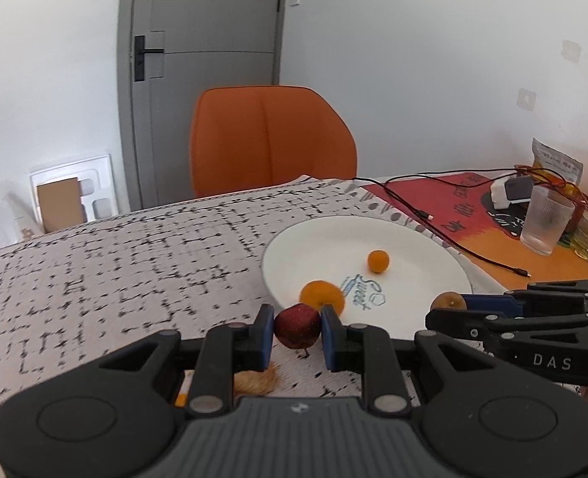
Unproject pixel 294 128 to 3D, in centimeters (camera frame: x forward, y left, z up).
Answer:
(81.8, 0.0, 30.0)

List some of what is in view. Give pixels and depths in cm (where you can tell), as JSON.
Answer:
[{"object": "white plate", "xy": [302, 243], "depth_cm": 34.0}, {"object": "dark red fruit", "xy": [297, 326], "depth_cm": 13.1}, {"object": "orange chair", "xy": [268, 137], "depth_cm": 79.9}, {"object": "snack bag", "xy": [556, 162], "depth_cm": 51.2}, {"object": "glass", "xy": [547, 226]}]

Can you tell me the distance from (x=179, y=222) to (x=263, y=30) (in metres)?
1.516

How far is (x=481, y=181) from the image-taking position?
2.327 ft

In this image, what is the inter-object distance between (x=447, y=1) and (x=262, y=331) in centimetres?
108.1

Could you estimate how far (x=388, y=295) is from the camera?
306 millimetres

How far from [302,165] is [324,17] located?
0.886 metres

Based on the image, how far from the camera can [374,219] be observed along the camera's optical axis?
1.219ft

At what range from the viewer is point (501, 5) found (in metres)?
0.543

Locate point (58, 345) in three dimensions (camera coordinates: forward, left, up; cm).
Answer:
(21.1, 21.1, -9.5)

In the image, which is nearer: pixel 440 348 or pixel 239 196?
pixel 440 348

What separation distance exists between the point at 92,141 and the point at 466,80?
1.612 meters

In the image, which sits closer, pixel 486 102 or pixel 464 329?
pixel 464 329

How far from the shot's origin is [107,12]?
994 mm

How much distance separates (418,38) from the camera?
2.737 feet

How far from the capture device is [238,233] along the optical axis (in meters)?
0.391

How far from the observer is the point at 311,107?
822 mm
